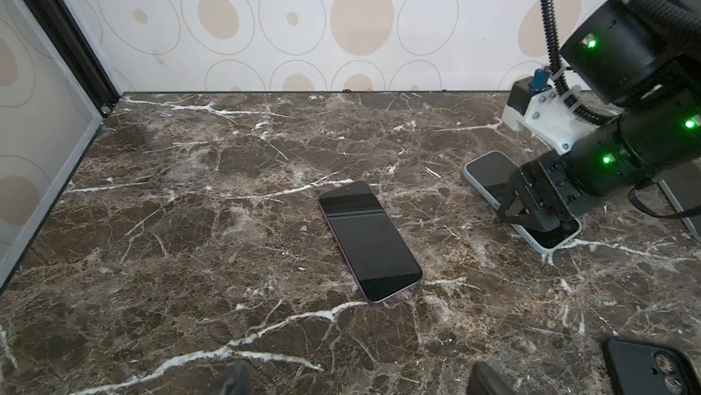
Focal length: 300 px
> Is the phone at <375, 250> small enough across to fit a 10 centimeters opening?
yes
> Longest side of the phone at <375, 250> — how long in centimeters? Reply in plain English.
Looks like 14.6 centimeters.
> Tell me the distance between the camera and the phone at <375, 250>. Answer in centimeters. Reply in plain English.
33.6 centimeters from the camera.
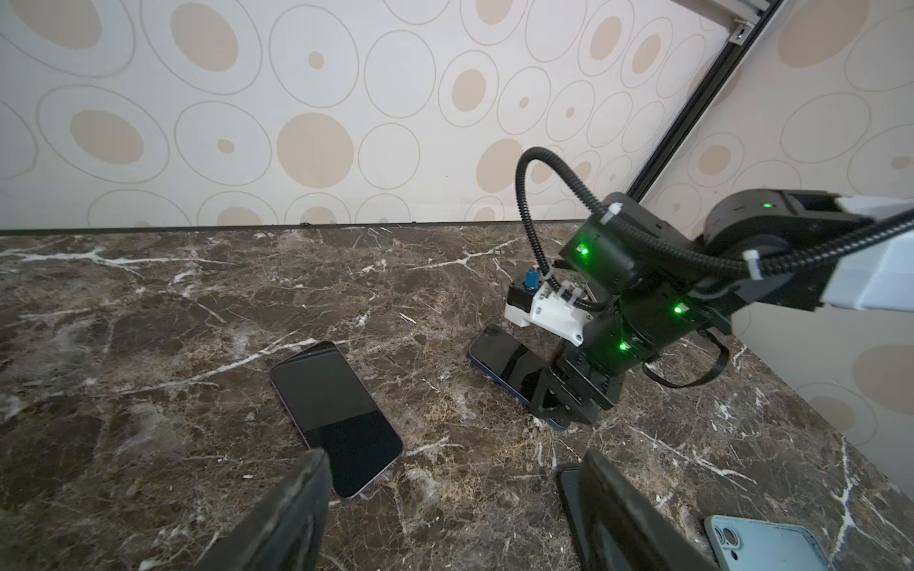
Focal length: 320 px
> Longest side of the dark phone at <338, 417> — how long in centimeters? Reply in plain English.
Looks like 14.3 centimeters.
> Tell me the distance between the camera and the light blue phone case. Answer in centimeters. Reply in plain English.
34.9 centimeters from the camera.
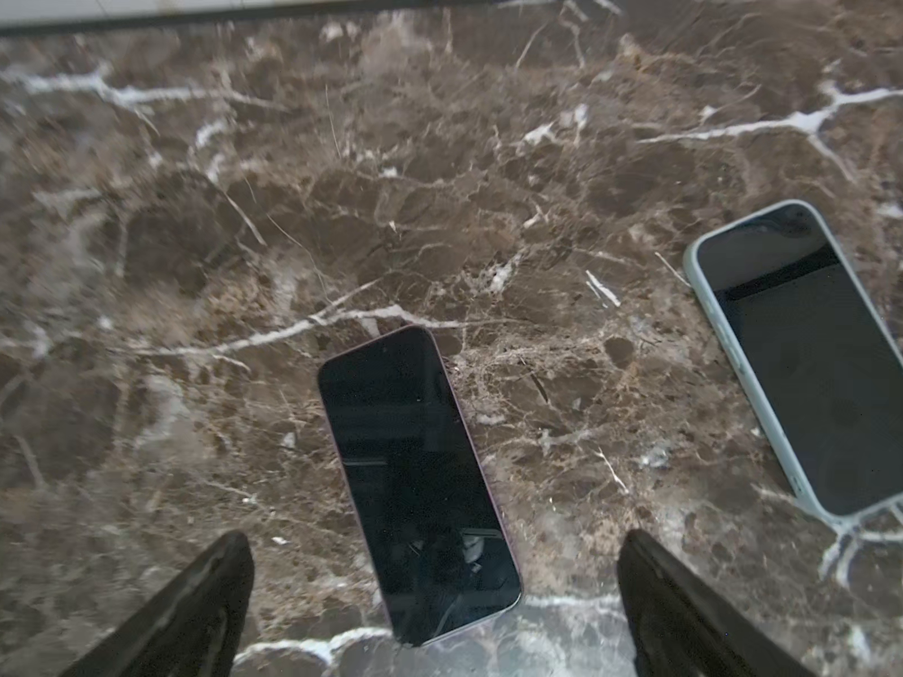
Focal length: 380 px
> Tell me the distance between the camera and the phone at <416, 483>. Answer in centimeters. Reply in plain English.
20.7 centimeters from the camera.
